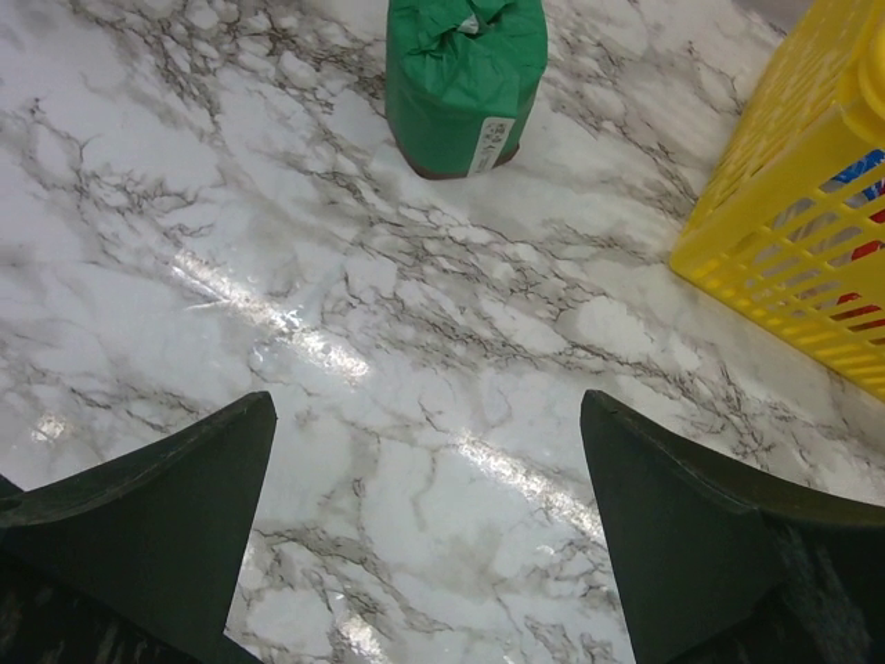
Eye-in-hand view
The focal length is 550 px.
is the green roll at 465,58 too far away for the fingertips if they can only reach 14 cm? (Y/N)
Answer:
Y
As seen in the picture, which way should the gripper move horizontally to make room between itself and the small white printed label at 495,127?
Answer:
Left
Along the gripper's pointing axis, does a displacement of 30 cm bring the fingertips beyond the plane level with the small white printed label at 495,127? (Y/N)
Answer:
Y
